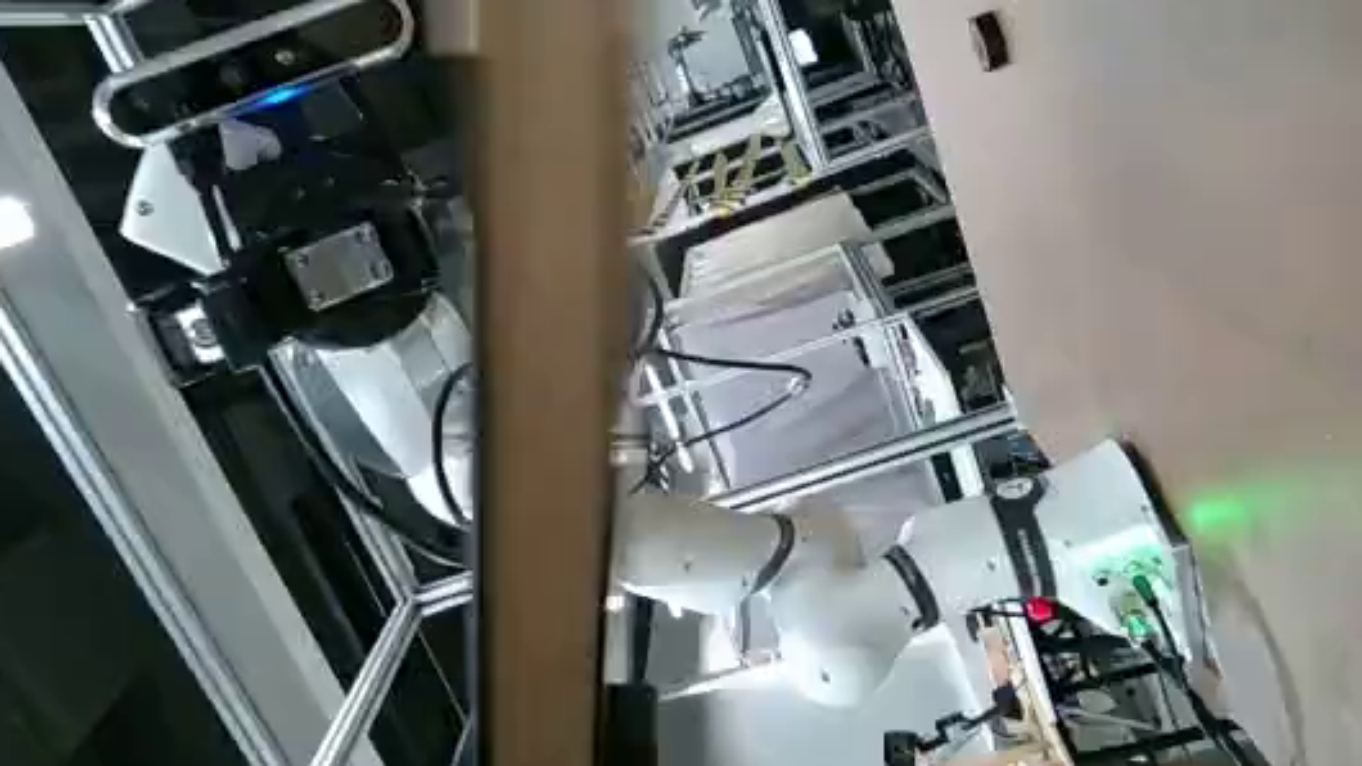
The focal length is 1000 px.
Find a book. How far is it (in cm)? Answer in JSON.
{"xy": [551, 268], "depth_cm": 8.9}
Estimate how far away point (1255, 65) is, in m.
0.513
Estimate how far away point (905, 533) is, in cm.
102.3
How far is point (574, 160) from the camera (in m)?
0.087
